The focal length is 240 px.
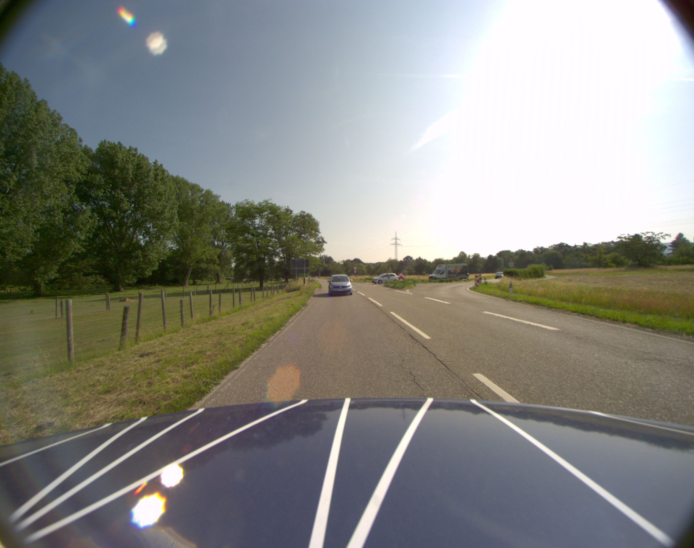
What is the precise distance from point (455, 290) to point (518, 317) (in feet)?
44.9

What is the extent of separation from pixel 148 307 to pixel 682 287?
43106mm

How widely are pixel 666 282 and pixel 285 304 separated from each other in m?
32.1

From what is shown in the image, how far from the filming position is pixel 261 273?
5115cm

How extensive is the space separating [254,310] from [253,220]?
38843 millimetres

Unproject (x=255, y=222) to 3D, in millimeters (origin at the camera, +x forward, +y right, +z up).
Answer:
(49393, -18835, 10939)

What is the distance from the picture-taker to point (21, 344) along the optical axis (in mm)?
9929

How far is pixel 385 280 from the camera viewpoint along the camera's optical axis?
36.9 meters

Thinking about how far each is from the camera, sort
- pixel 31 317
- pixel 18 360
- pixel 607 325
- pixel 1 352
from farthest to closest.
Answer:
pixel 31 317 > pixel 1 352 > pixel 18 360 > pixel 607 325

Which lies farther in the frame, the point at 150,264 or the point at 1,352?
the point at 150,264

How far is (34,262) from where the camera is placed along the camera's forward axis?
37.5m

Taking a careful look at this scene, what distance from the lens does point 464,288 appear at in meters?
24.2

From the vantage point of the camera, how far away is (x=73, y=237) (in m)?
39.7

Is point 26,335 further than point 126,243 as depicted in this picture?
No

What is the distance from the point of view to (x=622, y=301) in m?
9.31

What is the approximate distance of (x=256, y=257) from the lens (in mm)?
43149

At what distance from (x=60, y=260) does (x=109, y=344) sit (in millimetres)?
48739

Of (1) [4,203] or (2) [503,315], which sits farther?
(1) [4,203]

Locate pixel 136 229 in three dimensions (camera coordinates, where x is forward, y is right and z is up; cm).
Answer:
(5845, -5070, 1140)

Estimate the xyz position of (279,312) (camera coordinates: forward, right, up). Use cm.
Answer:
(1106, -312, -162)

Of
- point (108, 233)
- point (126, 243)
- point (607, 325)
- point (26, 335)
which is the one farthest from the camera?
point (126, 243)

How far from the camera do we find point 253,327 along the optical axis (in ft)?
24.9

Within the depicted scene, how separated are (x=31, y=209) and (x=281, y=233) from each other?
3419 cm
